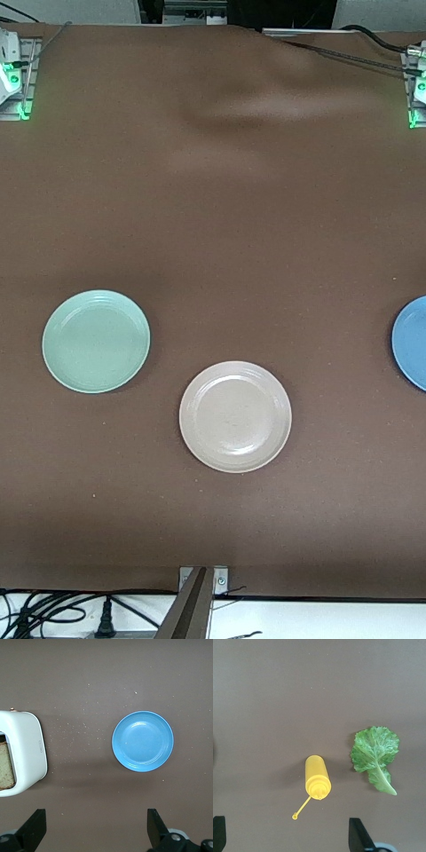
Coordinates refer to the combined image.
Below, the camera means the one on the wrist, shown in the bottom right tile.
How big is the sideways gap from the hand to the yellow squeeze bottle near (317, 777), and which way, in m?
That's 0.040 m right.

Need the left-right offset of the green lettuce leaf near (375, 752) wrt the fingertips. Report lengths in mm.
184 mm right or so.

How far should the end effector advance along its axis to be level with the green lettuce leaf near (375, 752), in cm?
33.2 cm from the fingertips.

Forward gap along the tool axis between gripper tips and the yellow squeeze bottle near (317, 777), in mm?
Looks like 225 mm.

